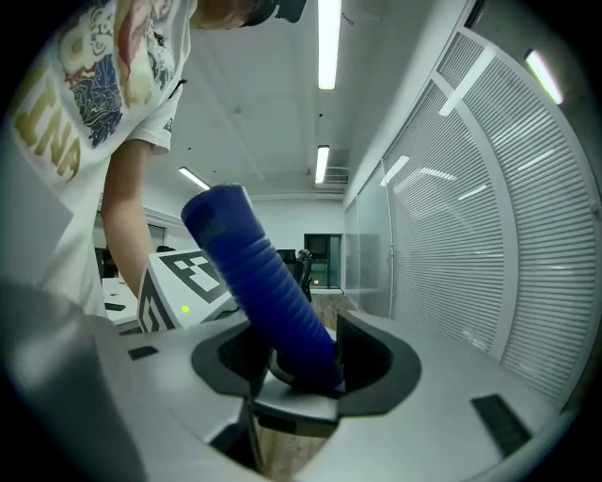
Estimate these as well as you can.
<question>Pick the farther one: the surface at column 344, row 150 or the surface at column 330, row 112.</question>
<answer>the surface at column 344, row 150</answer>
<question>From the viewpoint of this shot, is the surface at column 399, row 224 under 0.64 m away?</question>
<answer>no</answer>
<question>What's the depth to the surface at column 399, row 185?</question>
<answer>1.34 m</answer>
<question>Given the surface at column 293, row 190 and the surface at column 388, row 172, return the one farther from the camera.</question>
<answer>the surface at column 293, row 190</answer>
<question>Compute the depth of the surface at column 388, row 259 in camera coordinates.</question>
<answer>1.60 m</answer>
